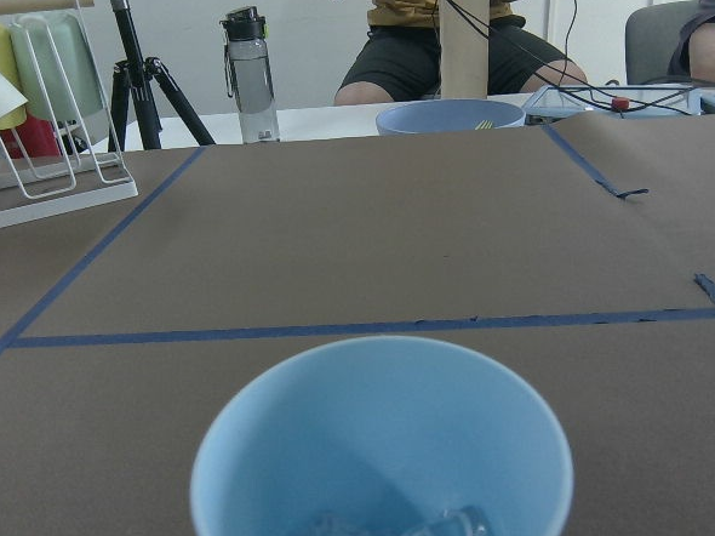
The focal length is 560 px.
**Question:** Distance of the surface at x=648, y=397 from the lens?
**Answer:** Approx. 25 cm.

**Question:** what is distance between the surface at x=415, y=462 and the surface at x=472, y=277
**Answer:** Approx. 21 cm.

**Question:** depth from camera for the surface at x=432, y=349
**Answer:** Approx. 14 cm.

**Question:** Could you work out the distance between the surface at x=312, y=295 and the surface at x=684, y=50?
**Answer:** Approx. 131 cm.

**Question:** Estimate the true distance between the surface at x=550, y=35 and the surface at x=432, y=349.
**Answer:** Approx. 252 cm.

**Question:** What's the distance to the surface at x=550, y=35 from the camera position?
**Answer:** Approx. 233 cm.

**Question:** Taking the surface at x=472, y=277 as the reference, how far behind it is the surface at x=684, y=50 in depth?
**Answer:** Approx. 92 cm.

